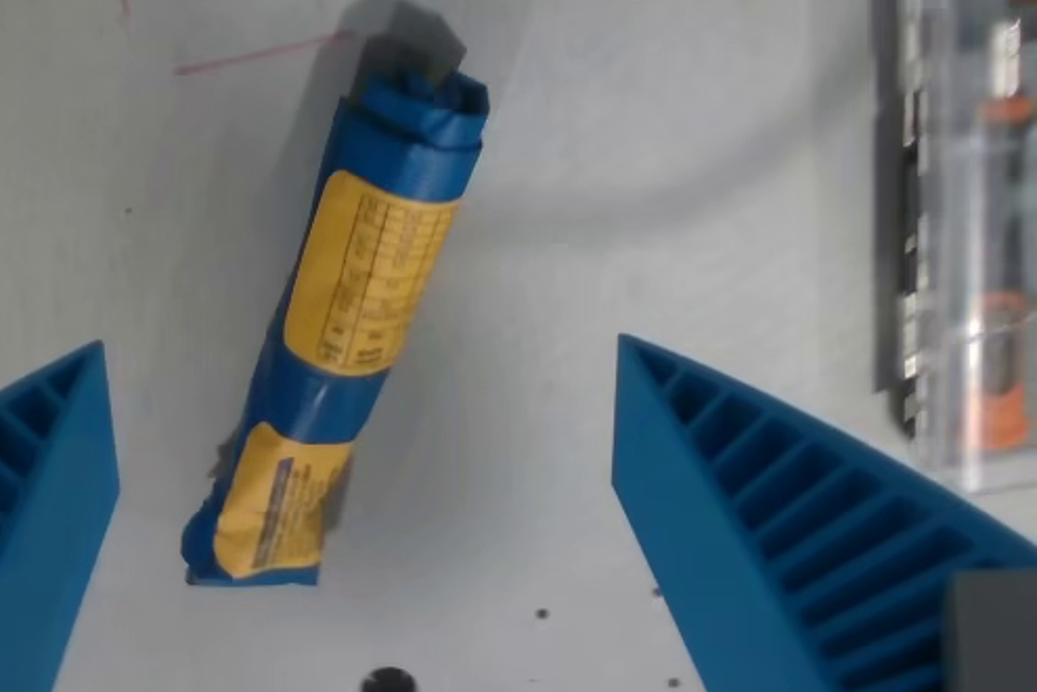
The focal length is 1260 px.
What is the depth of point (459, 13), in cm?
30.8
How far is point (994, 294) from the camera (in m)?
0.330
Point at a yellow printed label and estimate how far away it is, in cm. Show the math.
Location: (373, 244)
Opposite edges: (301, 258), (419, 295)
Size in the image = sqrt((419 - 301)**2 + (295 - 258)**2) = 124 px
True size ~ 3.0 cm
Distance from the camera = focal length * true size / size in the image = 1260 * 3.0 / 124 = 30.5 cm
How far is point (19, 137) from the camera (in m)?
0.319
